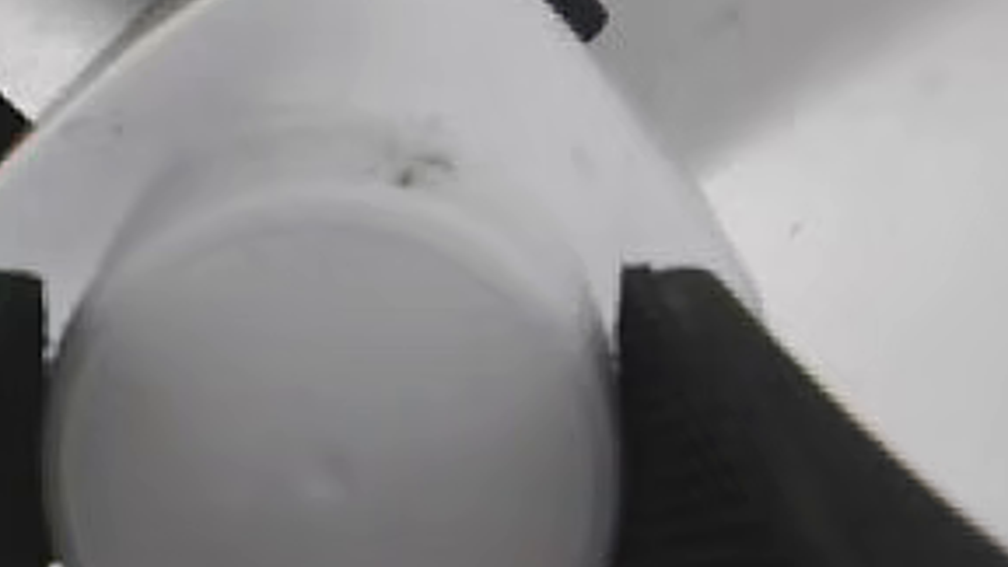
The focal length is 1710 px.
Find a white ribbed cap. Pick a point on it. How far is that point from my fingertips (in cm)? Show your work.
Where the fingertips would meet: at (338, 401), depth ≈ 12.1 cm
White ribbed cap: at (323, 467), depth ≈ 10.7 cm
Ahead = object depth - fingertip depth = 10.7 - 12.1 = -1.4 cm
Right of the fingertips ≈ -0.1 cm
Down from the fingertips ≈ 0.1 cm
Distance = sqrt(ahead^2 + right^2 + down^2) = sqrt((-1.4)^2 + (-0.1)^2 + 0.1^2) = 1.4 cm
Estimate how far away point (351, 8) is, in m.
0.133
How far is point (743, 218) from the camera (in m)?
0.230
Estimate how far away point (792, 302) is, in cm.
23.1
